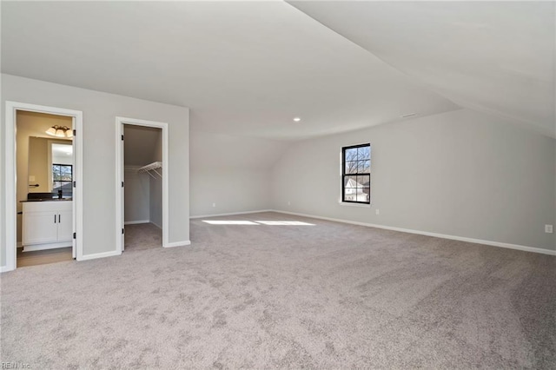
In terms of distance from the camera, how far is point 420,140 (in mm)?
5062

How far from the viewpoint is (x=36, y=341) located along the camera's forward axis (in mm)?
1670

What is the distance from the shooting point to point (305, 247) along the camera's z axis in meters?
4.10

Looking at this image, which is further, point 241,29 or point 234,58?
point 234,58

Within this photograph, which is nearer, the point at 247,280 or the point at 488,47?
the point at 488,47

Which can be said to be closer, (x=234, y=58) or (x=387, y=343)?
(x=387, y=343)

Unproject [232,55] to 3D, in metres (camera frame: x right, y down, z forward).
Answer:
(-0.46, -1.31, 2.50)

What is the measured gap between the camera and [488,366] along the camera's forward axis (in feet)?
4.75

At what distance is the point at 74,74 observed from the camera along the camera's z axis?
2.96 meters

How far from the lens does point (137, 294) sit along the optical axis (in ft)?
7.82

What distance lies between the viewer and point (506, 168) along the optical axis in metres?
4.06

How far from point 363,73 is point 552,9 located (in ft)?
7.42

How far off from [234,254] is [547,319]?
3247 mm

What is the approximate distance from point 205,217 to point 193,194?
77 cm

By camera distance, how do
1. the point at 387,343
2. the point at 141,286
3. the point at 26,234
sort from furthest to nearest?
the point at 26,234 > the point at 141,286 > the point at 387,343

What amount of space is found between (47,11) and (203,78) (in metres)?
1.48

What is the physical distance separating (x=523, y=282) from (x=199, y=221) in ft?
20.5

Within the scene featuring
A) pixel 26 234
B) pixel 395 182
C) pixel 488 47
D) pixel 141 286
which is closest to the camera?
pixel 488 47

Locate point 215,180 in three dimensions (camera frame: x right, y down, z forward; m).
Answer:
(-2.02, -0.15, 7.96)

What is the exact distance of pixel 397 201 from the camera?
214 inches

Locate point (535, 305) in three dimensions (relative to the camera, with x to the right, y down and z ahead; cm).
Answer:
(223, 104, 215)

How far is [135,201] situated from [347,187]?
18.7 ft

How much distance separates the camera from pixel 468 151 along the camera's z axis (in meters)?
4.45
